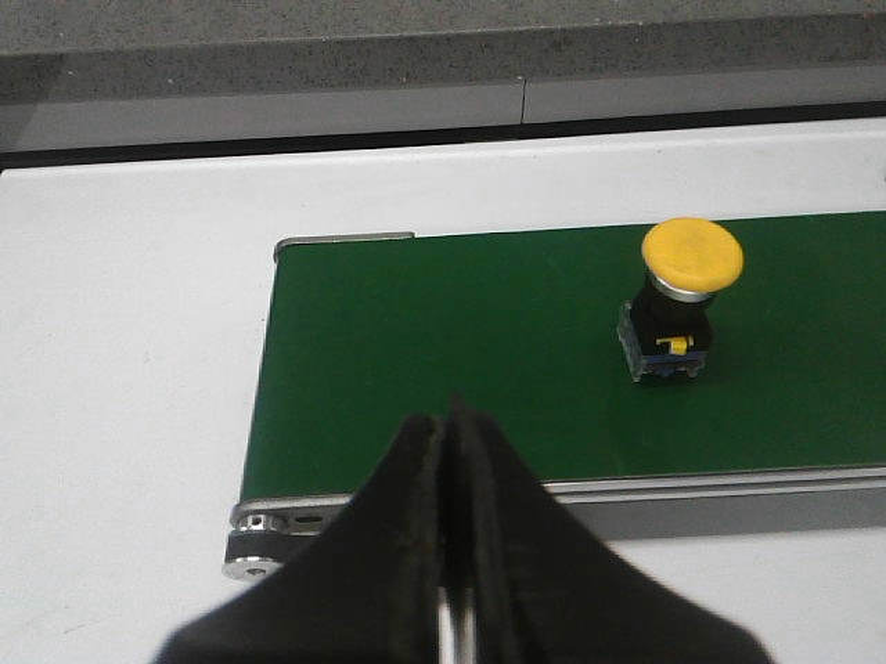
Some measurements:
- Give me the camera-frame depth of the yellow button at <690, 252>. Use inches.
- 10.6 inches.
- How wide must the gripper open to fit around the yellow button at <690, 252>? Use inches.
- 1.5 inches.
